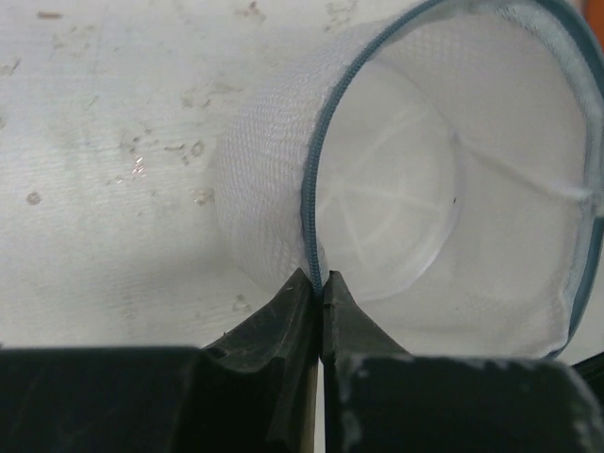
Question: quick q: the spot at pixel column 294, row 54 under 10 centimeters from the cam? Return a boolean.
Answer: false

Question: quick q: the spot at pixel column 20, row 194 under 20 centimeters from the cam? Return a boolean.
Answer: false

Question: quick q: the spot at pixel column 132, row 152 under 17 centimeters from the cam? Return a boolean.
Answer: false

